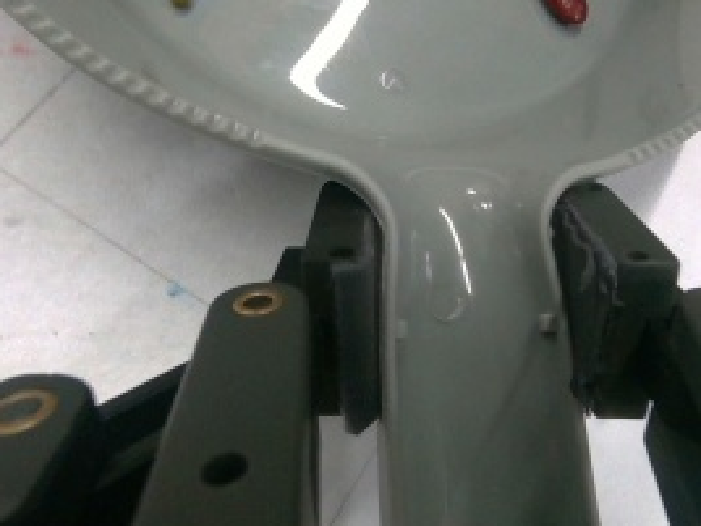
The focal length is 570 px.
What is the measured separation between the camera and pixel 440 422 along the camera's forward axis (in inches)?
3.16

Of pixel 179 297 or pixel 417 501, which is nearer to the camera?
pixel 417 501

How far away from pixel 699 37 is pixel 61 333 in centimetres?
13.3

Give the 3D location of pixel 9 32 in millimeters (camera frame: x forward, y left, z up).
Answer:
(123, 67, 46)

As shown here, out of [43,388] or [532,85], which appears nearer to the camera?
[43,388]

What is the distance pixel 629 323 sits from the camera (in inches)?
2.81

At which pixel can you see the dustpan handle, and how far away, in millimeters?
(482, 401), 81 millimeters

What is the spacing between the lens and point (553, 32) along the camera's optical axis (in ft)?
0.394

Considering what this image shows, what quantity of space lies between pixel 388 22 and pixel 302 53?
19 millimetres

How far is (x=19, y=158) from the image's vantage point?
119 mm

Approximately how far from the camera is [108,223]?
0.385 ft

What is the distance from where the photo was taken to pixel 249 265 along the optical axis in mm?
118

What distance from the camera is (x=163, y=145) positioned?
12.1 centimetres

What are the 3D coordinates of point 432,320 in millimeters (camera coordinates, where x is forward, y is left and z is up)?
(85, -13, -9)

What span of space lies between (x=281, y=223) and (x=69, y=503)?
0.239 feet

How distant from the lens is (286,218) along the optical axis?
0.121m

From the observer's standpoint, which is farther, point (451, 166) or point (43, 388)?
point (451, 166)
